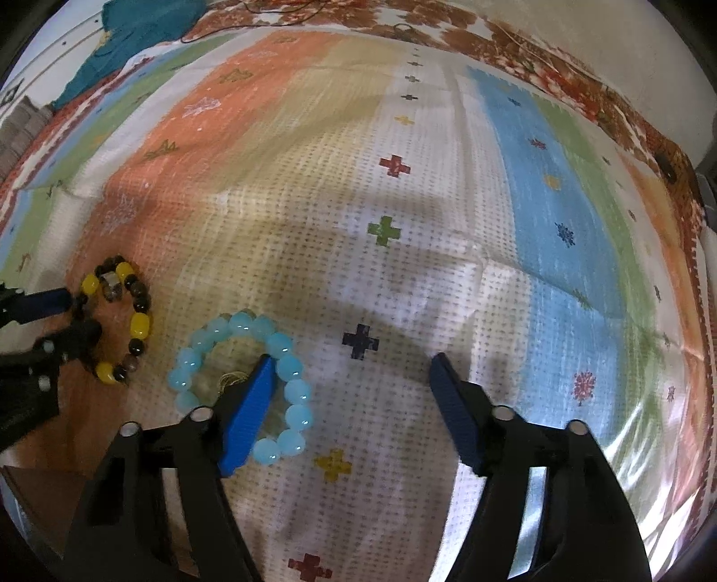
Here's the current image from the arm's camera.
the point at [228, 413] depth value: 0.072 meters
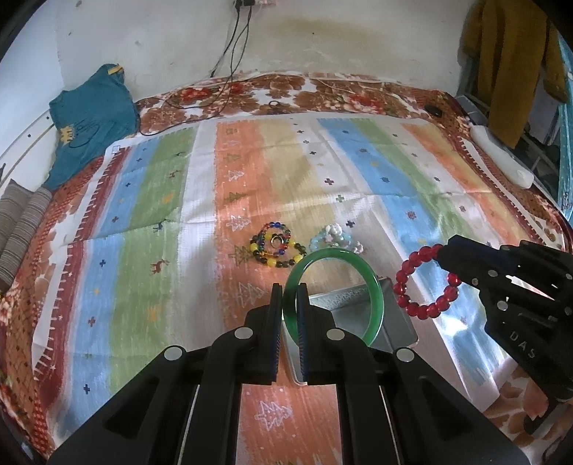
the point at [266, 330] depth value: 0.079 meters
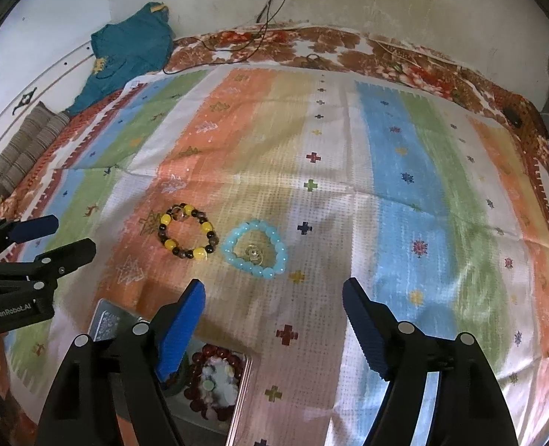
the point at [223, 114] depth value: 0.382 meters
